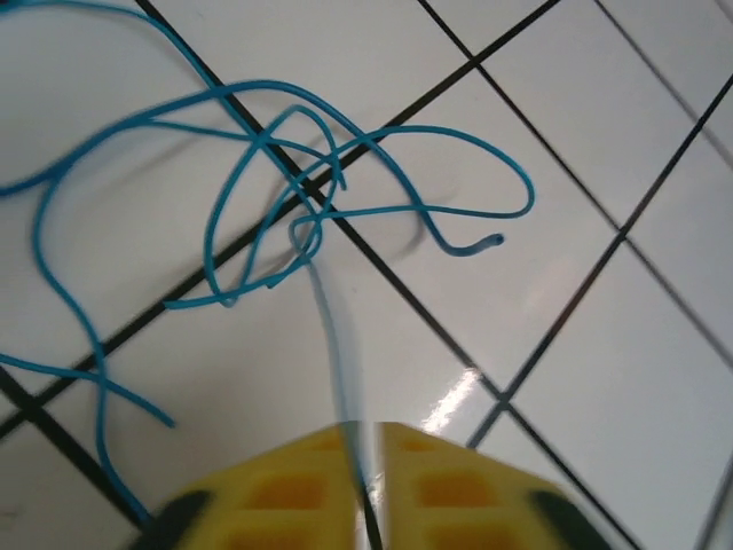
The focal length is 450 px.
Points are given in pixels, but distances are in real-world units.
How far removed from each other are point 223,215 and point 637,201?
185 mm

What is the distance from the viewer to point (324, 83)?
0.544 ft

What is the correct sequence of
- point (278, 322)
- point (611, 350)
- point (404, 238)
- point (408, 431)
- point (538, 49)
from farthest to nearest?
point (538, 49)
point (611, 350)
point (404, 238)
point (278, 322)
point (408, 431)

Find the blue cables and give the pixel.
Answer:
(301, 206)

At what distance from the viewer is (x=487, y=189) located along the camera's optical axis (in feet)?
0.590

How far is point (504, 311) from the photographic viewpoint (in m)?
0.168

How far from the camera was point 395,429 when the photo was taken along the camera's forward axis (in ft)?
0.282

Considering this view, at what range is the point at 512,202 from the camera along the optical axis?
18.3cm

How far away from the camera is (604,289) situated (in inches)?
7.42

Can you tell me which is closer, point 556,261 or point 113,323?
point 113,323

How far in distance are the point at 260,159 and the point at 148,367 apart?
73 mm

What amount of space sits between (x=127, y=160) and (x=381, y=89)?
95mm

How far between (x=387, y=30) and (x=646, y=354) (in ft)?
0.562

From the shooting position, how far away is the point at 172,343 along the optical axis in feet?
0.419

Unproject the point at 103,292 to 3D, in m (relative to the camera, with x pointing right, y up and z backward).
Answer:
(-0.072, -0.004, -0.125)

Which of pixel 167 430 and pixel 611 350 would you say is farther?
pixel 611 350

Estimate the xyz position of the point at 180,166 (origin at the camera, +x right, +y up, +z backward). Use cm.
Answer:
(-5.7, 3.4, -14.0)

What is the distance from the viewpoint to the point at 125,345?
0.123m
